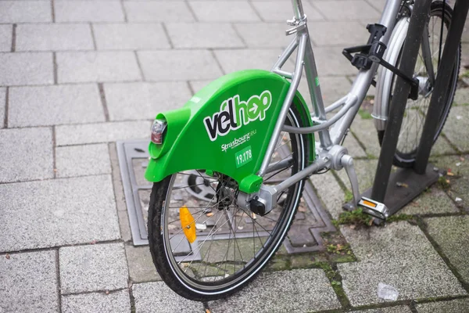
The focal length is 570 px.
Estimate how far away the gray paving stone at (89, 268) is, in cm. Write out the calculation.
Edge pixels: (59, 268), (127, 268)
Actual size ≈ 34.8 cm
Size in the image = 127 - 59 = 68 px
Distance = focal length * actual size / size in the image = 570 * 34.8 / 68 = 291.7 cm
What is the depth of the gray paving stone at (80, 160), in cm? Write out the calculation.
Edge pixels: (55, 162), (109, 158)
Actual size ≈ 35.1 cm
Size in the image = sqrt((109 - 55)^2 + (162 - 158)^2) = 54 px
Distance = focal length * actual size / size in the image = 570 * 35.1 / 54 = 370.5 cm
